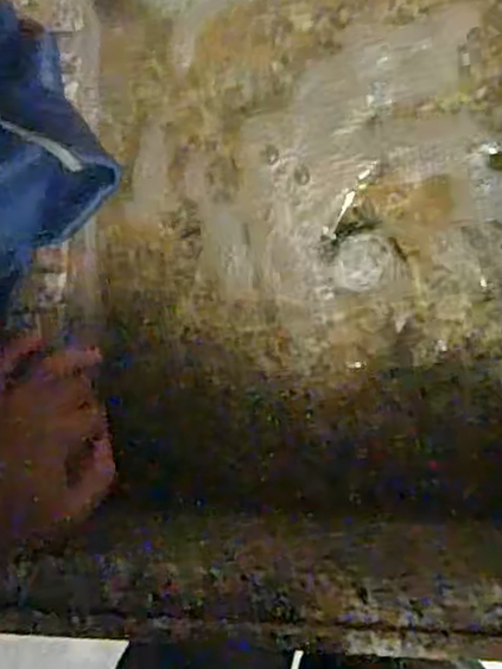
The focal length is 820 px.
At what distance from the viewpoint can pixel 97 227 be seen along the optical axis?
2.287 feet

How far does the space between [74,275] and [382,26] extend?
345 mm

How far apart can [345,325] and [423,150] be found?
0.542ft

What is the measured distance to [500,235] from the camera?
69.5 centimetres

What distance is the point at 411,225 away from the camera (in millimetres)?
725

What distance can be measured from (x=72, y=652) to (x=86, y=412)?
3.386 feet

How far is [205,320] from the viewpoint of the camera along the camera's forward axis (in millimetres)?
731

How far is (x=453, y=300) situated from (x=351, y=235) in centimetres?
11.2

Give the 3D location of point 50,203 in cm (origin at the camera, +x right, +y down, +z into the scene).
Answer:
(-14.4, -9.4, 57.9)

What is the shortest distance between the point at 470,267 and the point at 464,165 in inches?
3.47

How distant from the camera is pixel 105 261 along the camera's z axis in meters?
0.707

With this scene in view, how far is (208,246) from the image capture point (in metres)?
0.714

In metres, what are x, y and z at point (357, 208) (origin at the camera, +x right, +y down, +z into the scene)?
(0.094, -0.111, 0.719)

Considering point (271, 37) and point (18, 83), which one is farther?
point (271, 37)

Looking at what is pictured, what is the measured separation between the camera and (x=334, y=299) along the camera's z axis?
2.329 ft

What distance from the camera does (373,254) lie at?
2.288ft

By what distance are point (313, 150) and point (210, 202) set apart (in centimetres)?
10.1

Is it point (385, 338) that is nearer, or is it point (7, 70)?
point (7, 70)

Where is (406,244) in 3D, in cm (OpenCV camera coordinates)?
(13.8, -8.0, 73.0)

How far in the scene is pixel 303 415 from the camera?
0.732 meters

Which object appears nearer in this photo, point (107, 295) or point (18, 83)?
point (18, 83)
